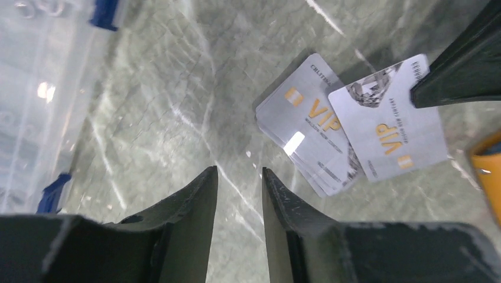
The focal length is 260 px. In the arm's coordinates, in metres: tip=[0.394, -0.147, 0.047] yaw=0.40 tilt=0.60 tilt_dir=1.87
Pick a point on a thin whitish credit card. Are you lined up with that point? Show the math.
Thin whitish credit card: pixel (393, 132)
Spot straight below the gripper: (238, 152)
Offset right in the image ~ 0.103 m
Offset up in the image ~ 0.018 m
Image right, in the arm's axes = (cos(yaw), sin(yaw)) = (cos(0.40), sin(0.40)) = (0.921, 0.389)
Image up, in the arm's axes = (-sin(yaw), cos(yaw)) = (-0.389, 0.921)
Move = offset right * image right + offset up * image up = 0.103 * (0.921, 0.389) + 0.018 * (-0.389, 0.921) = (0.088, 0.057) m
Goal = tip + move = (0.394, -0.147) + (0.088, 0.057) = (0.482, -0.090) m
Distance to move = sqrt(0.088**2 + 0.057**2) = 0.105 m
Lined up (within 0.02 m)? 0.105 >= 0.02, so no
